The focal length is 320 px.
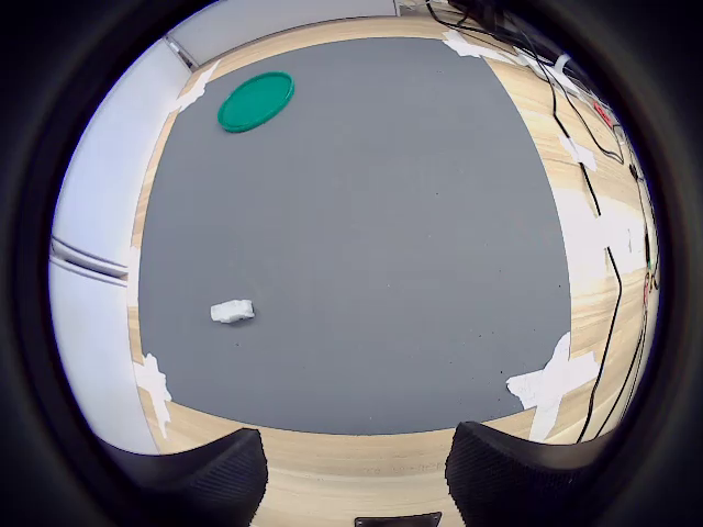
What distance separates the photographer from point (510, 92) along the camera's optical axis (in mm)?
207

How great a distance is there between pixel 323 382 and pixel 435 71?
0.289 m

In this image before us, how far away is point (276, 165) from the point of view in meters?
0.227

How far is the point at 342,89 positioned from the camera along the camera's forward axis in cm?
23.2

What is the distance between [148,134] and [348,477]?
1.418 ft

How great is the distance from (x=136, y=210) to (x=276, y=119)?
0.200 m

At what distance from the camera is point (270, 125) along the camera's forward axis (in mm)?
237

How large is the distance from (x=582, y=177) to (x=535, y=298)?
0.141 metres

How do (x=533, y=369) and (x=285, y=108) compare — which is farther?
(x=285, y=108)

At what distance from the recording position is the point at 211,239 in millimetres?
227

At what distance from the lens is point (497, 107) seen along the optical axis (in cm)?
20.7

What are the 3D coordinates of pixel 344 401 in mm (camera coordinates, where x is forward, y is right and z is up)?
(192, -7, -86)

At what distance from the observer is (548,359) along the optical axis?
0.562 feet

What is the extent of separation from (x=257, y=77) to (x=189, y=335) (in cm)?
27.0

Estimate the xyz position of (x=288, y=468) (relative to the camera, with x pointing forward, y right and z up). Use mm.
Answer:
(189, -53, -157)

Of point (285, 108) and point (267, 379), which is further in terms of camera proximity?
point (285, 108)

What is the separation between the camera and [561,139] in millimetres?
192

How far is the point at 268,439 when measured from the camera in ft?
0.641

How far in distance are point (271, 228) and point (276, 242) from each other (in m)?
0.011

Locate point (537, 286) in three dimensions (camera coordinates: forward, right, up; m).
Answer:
(0.182, 0.129, -0.010)
